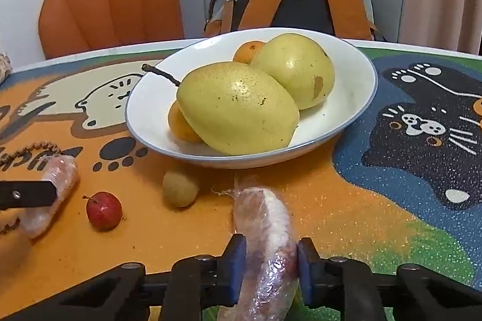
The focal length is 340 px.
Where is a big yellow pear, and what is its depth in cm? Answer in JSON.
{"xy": [293, 58], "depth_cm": 23.4}
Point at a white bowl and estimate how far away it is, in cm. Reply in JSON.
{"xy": [151, 99], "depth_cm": 28.2}
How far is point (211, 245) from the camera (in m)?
0.202
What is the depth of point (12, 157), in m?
0.299
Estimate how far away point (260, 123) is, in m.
0.201
